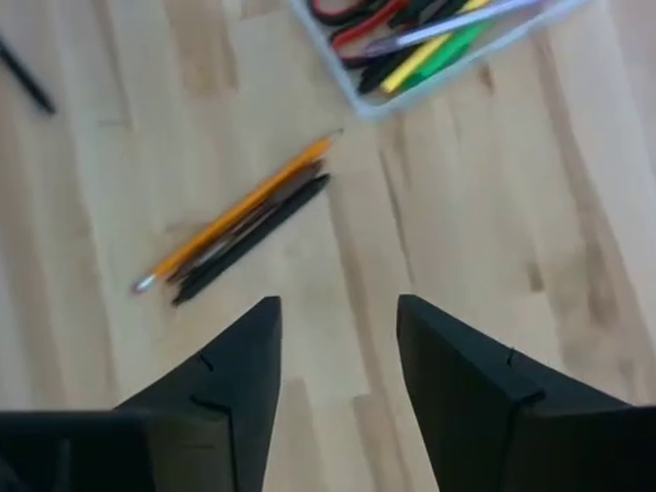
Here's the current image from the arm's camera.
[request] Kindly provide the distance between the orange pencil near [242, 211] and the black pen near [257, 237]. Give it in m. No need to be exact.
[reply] 0.02 m.
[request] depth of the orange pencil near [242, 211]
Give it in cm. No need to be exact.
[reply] 32 cm.
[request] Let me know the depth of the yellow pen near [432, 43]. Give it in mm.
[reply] 309 mm.
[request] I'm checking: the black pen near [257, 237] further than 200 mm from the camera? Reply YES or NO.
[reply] YES.
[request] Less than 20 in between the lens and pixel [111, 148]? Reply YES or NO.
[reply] YES.
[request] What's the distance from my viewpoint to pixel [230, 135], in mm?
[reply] 323 mm.
